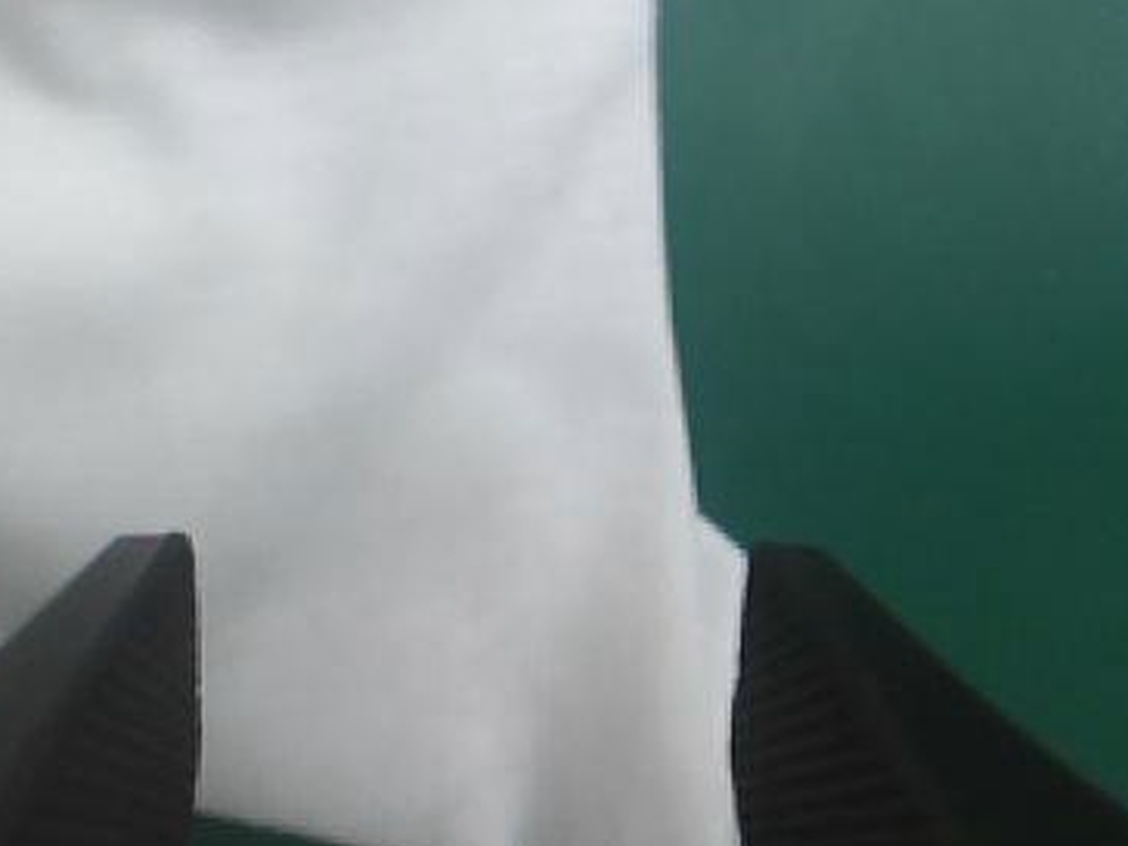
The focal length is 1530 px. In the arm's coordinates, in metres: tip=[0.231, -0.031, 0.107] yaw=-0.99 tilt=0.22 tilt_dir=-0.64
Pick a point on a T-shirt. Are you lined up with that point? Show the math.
T-shirt: at (88, 134)
Where the gripper would land: (404, 487)
Offset right in the picture ≈ -0.029 m
Offset up in the picture ≈ 0.037 m
Picture right, in the arm's axes = (cos(yaw), sin(yaw)) = (cos(-0.99), sin(-0.99)) = (0.549, -0.836)
Picture up, in the arm's axes = (-sin(yaw), cos(yaw)) = (0.836, 0.549)
Move = offset right · picture right + offset up · picture up = -0.029 · (0.549, -0.836) + 0.037 · (0.836, 0.549) = (0.015, 0.045) m
Goal = tip + move = (0.231, -0.031) + (0.015, 0.045) = (0.246, 0.014) m
Distance to move = √(0.015² + 0.045²) = 0.047 m
Lined up (within 0.02 m)? 0.047 ≥ 0.02, so no
